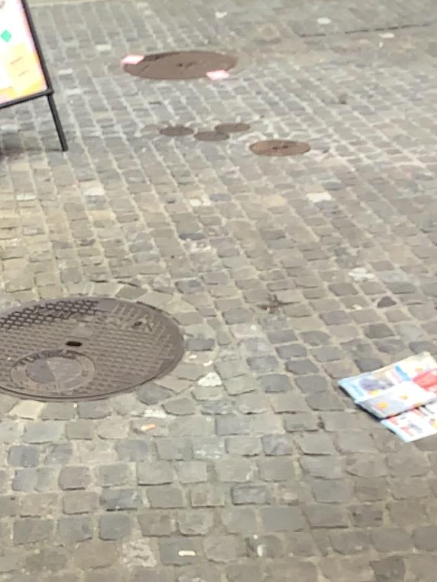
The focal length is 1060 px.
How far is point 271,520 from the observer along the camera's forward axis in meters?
2.61

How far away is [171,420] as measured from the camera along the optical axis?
9.84ft

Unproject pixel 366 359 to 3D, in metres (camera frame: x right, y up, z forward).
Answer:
(0.45, -0.21, 3.32)

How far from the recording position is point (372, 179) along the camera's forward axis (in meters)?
4.78

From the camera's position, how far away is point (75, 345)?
339 centimetres

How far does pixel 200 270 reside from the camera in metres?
3.93

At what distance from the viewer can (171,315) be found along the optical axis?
3.60 m

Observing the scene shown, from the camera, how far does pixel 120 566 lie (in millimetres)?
2453

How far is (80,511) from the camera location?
8.61ft

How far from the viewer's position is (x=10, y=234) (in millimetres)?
4224
